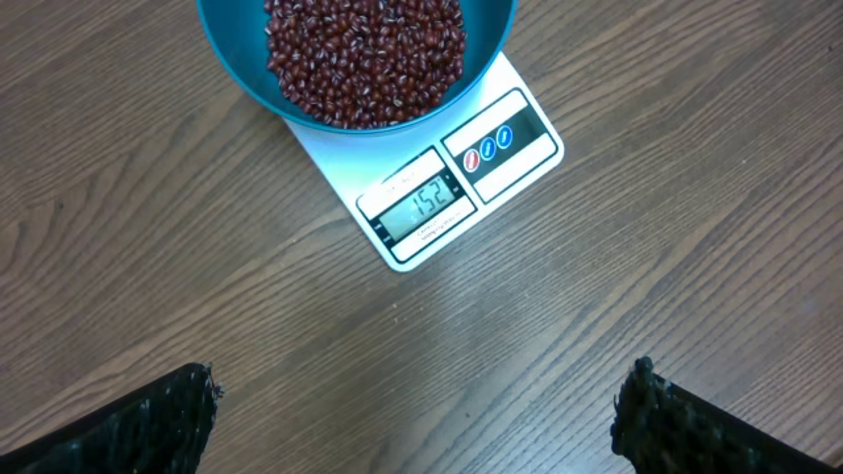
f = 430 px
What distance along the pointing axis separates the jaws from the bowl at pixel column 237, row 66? about 0.176 m
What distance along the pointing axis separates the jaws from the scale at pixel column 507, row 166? about 0.226 m
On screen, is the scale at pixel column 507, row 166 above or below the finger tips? above
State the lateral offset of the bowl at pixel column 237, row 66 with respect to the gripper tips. left by 0.100 m
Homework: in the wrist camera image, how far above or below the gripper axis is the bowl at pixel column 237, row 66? up by 0.055 m
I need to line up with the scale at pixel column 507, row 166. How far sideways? right by 0.060 m
